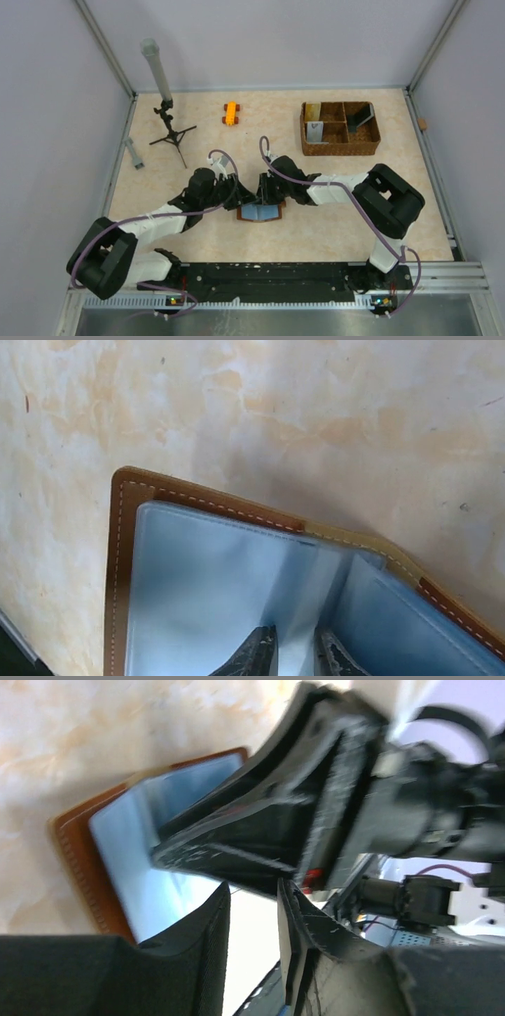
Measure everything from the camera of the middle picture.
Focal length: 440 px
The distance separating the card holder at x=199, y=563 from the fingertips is 4cm.
